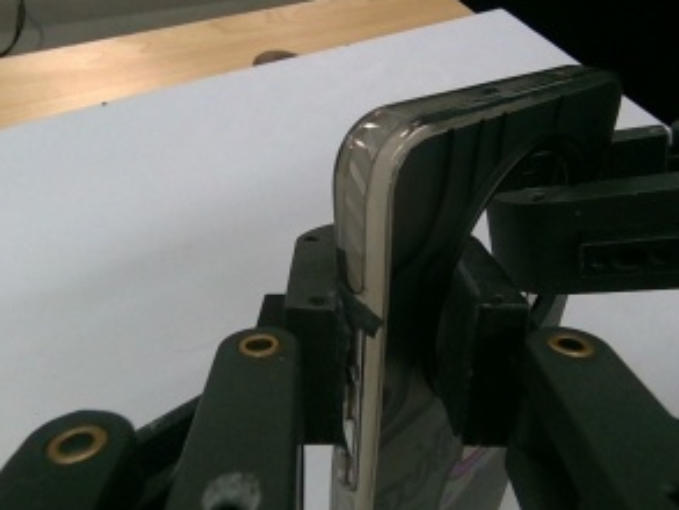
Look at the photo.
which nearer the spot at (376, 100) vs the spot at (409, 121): spot at (409, 121)
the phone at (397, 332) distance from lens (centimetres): 8.4
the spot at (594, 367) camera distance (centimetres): 7.0
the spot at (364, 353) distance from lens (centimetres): 8.4
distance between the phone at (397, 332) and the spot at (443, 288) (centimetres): 1.2
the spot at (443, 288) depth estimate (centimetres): 8.8
